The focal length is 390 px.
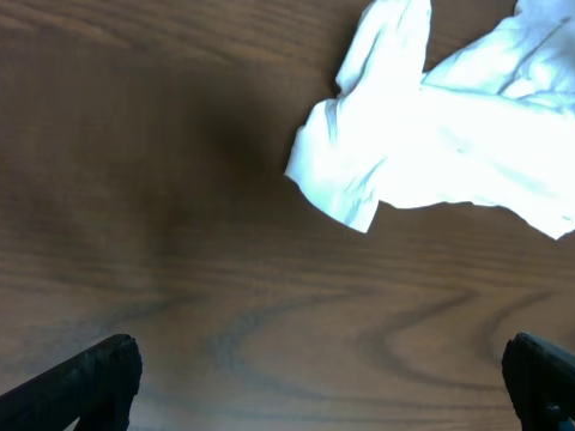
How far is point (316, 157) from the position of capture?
296 mm

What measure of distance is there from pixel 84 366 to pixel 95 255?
7.79 inches

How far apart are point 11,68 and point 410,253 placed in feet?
1.021

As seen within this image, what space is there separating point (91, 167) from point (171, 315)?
112 mm

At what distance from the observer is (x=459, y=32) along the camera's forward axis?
1.235 ft

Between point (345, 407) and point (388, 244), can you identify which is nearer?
point (345, 407)

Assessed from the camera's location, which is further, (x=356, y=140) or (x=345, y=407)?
(x=356, y=140)

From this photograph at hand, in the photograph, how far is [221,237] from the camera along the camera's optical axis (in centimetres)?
27.7

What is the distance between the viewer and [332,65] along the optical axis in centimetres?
33.2

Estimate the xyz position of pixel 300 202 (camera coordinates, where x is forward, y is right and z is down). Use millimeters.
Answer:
(296, 10, -10)

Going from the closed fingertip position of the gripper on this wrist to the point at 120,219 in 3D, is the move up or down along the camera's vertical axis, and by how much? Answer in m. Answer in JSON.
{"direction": "up", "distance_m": 0.031}

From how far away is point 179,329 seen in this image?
0.257m

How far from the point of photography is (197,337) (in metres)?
0.258

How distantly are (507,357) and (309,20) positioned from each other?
0.323 metres

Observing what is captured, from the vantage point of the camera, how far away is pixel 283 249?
28.5 cm

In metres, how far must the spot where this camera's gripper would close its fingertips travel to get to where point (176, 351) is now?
0.185

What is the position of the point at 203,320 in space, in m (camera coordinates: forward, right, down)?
(0.262, -0.055, 0.069)

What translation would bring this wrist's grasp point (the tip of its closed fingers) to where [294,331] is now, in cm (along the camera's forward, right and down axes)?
(17.7, -0.3, 4.7)

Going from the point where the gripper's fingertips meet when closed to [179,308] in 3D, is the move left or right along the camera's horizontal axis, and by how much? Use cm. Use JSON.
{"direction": "left", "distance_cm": 7.8}

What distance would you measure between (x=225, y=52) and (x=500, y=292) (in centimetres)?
30.1

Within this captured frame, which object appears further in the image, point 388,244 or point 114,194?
point 388,244

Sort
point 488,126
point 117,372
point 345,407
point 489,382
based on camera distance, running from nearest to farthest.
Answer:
1. point 117,372
2. point 345,407
3. point 489,382
4. point 488,126

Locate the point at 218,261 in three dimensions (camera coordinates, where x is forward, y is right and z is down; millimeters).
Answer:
(273, -47, 32)

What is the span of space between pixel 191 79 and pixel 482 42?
29.2cm

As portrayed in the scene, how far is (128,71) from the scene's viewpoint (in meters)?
0.292

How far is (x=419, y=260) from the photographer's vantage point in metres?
0.306

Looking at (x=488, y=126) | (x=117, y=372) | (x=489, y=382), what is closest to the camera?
(x=117, y=372)
